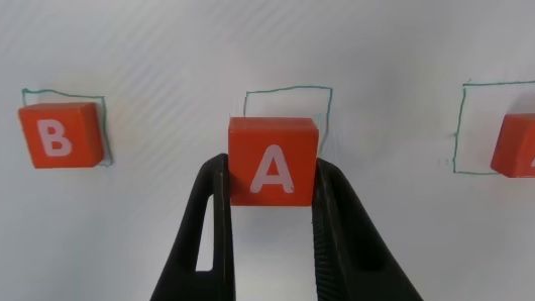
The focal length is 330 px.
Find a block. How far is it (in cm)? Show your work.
Pixel: (273, 160)
Endpoints: (228, 161), (315, 161)
Span in the image = 315 - 228 = 87 px
Physical span ≈ 3.0 cm
Depth = focal length × physical span / span in the image = 330 × 3.0 / 87 = 11.4 cm
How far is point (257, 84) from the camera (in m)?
0.156
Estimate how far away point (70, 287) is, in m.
0.204
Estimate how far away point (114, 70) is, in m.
0.153
